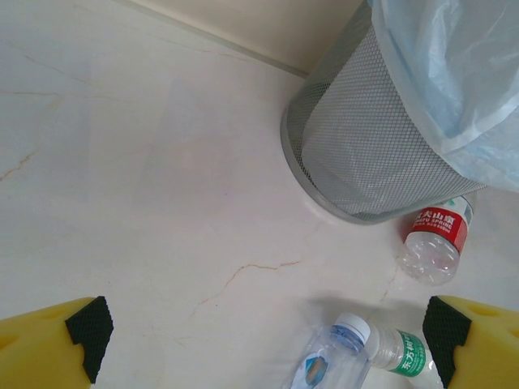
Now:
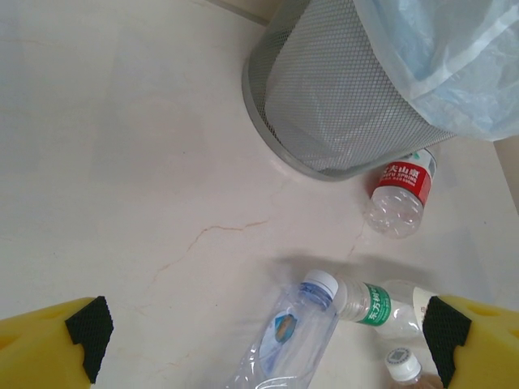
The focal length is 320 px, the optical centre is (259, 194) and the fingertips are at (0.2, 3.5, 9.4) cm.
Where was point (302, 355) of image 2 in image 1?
out of view
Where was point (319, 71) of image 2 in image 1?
[354, 124]
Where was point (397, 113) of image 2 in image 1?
[430, 164]
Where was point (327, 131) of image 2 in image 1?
[361, 178]
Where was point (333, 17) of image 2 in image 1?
[368, 78]
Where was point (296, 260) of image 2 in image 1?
[328, 302]
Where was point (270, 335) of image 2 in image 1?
[301, 377]
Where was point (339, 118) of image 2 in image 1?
[373, 167]
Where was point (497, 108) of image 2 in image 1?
out of view
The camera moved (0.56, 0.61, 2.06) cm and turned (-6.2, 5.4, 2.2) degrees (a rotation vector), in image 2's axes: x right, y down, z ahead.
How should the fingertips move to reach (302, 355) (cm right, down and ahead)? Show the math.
Same point in image 1: out of view, so can't triangulate
Depth ≈ 30.3 cm
Right of the camera ≈ 4.1 cm
Down from the camera ≈ 15.4 cm
Offset = (right, down, depth) - fingertips = (4.1, 15.4, 30.3) - (0.2, 3.5, 9.4) = (3.9, 11.9, 20.9) cm
Between the fingers? no
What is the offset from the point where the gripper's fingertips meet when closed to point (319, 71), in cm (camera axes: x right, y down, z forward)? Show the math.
Same point in image 1: (354, 124)
Lens distortion: small
Without the rotation = (354, 124) rotated by (6.2, -5.4, -2.2) degrees = (321, 86)
Disparity in y = 86 - 71 = 15 px
Pixels from centre = 86 - 194 = -108 px
Depth = (focal length * move down - pixels from centre * move ahead) / disparity = (320 * 0.61 - (-108) * 2.06) / 15 = (195.2 - (-222.48)) / 15 = 417.68 / 15 = 27.8 cm
Right of the camera = (x - centre x) * depth / focal length = (319 - 259) * 27.8 / 320 = 5.2 cm
Down from the camera = (y - centre y) * depth / focal length = (71 - 194) * 27.8 / 320 = -10.7 cm
Offset = (right, down, depth) - fingertips = (5.2, -10.7, 27.8) - (0.2, 3.5, 9.4) = (5.0, -14.2, 18.4) cm
Between the fingers? no
